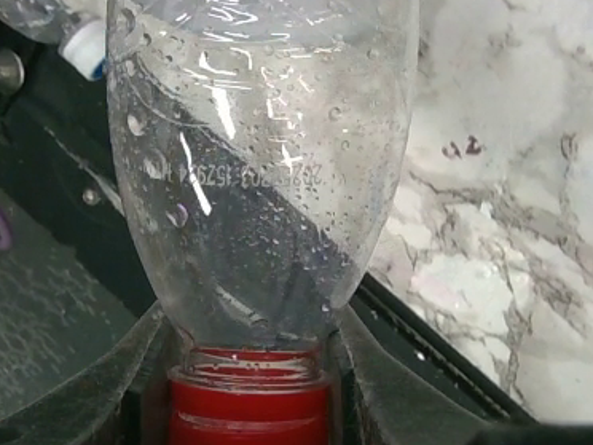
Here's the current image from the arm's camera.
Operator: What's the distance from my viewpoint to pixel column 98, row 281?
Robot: 17.2 inches
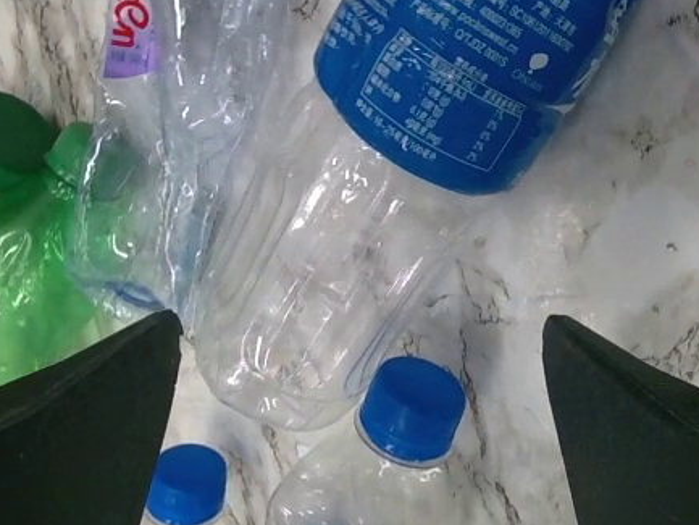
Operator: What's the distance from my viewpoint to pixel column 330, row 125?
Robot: 8.7 inches
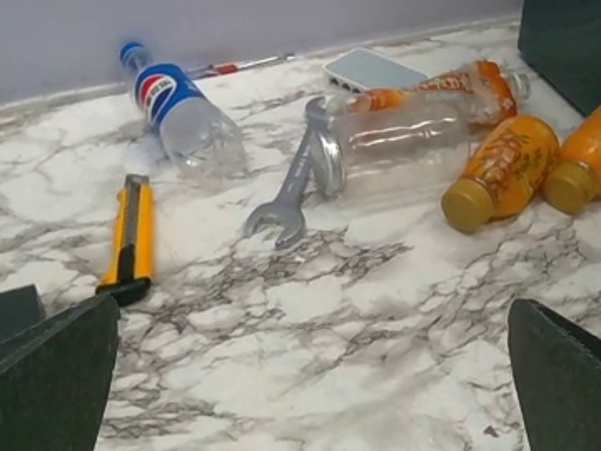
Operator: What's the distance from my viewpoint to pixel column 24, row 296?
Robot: 18.1 inches
